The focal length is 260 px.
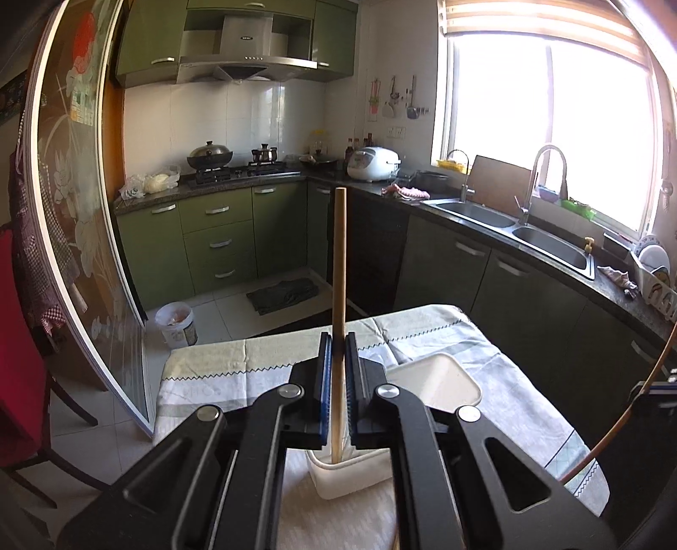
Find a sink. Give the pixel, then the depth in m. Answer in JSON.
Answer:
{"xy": [550, 245], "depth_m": 0.861}

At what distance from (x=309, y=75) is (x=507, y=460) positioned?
2.35 m

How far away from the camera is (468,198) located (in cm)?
125.3

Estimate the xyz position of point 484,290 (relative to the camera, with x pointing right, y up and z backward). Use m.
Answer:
(0.551, -0.050, -0.859)

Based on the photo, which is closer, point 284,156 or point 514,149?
point 514,149

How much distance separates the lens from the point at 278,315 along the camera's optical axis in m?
1.61

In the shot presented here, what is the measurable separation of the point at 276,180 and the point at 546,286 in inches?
60.98

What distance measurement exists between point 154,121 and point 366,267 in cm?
183.3

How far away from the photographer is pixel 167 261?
1.36 meters

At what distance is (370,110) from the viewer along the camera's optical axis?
5.610ft

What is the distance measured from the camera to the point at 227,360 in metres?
0.39

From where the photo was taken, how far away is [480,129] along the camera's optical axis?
1.22 metres

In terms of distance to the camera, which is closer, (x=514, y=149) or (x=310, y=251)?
(x=514, y=149)

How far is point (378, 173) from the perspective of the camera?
143.9cm

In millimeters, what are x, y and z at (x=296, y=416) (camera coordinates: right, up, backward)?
(-12, -43, -72)

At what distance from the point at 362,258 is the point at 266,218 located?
2.301 feet

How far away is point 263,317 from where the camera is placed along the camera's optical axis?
1.59 m

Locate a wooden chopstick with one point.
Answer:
(339,270)

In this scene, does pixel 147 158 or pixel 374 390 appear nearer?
pixel 374 390

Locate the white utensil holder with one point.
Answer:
(353,481)
